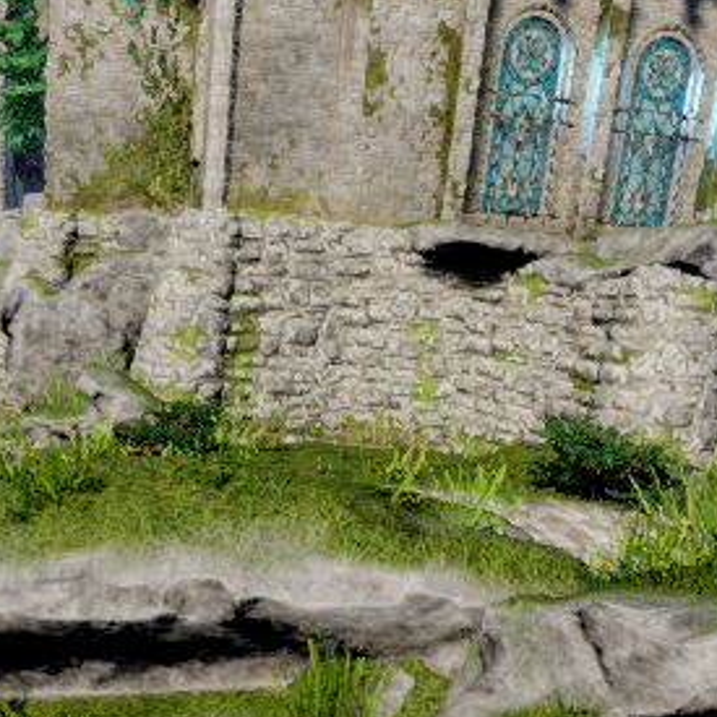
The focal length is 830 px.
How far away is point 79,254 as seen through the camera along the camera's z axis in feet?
60.8

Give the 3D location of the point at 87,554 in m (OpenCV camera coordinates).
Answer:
(-2.14, 1.54, 6.21)

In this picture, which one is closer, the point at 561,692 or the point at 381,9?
the point at 561,692

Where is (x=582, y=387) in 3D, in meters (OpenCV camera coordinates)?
(3.75, 0.64, 15.31)

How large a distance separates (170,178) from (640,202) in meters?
10.2

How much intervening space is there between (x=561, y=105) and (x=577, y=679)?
1605 cm

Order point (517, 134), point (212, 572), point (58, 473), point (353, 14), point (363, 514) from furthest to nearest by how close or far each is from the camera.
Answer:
1. point (517, 134)
2. point (353, 14)
3. point (58, 473)
4. point (363, 514)
5. point (212, 572)

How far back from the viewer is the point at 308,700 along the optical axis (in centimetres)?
606

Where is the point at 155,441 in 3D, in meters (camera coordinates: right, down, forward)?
(-3.48, 1.44, 13.88)

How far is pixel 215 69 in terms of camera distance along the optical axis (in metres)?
17.0

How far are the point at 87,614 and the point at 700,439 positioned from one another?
10700mm

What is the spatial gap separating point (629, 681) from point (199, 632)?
305 centimetres

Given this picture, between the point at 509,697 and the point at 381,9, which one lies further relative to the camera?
the point at 381,9

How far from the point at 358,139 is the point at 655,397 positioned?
26.0 feet

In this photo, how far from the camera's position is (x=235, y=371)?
16397 millimetres

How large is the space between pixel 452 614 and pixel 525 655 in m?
0.66

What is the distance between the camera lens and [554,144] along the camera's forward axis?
755 inches

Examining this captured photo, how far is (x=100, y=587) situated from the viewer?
6.12m

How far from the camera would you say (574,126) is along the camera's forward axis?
1958 cm

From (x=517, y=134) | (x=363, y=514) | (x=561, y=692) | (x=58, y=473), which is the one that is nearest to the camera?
(x=561, y=692)

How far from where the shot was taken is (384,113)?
1820 centimetres

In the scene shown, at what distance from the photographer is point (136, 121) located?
766 inches

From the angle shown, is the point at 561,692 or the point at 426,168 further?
the point at 426,168
